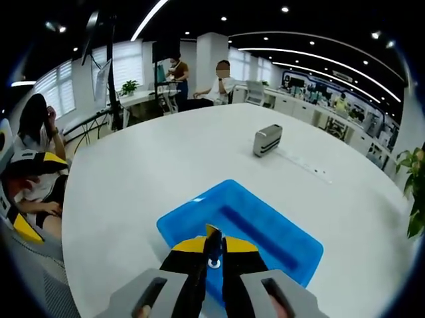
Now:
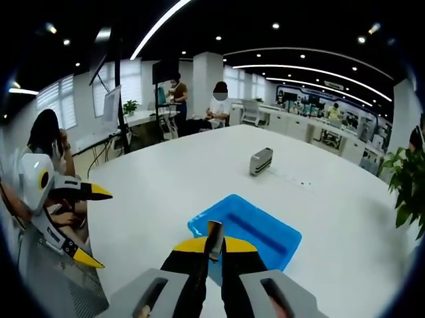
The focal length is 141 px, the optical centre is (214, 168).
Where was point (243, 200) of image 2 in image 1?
[243, 188]
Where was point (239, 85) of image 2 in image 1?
[244, 67]
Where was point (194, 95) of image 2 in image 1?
[197, 76]
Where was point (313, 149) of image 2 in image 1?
[323, 134]
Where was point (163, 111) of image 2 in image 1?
[162, 90]
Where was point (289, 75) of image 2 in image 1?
[297, 61]
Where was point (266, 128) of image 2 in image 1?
[272, 109]
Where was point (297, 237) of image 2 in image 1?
[317, 249]
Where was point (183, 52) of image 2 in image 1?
[187, 33]
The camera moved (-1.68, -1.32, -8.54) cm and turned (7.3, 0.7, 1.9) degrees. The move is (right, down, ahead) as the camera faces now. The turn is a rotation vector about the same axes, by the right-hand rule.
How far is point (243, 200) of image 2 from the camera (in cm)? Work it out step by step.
Match in image 1: (243, 188)
Lens distortion: small
With the camera's turn undone = (243, 188) rotated by (-7.3, -0.7, -1.9) degrees = (243, 206)
Shift in y = 206 - 200 = 6 px, too small to triangulate
Depth by eye ~ 27.0 cm
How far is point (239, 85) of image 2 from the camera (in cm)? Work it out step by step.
Match in image 1: (244, 67)
Lens distortion: too large to triangulate
Depth by eye ~ 475.8 cm
